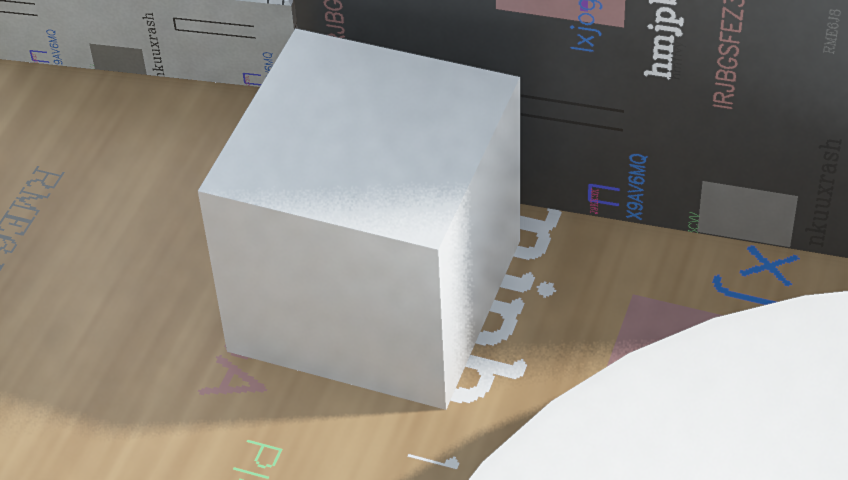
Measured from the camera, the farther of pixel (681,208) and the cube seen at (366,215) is pixel (681,208).
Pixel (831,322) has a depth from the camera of 38.2 cm.
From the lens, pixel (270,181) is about 37.4 cm away.
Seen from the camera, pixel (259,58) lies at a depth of 45.8 cm.
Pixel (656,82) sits 39.7 cm from the camera.
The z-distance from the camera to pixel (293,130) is 38.4 cm.
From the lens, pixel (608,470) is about 36.5 cm away.
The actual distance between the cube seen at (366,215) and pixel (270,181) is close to 2.2 cm.
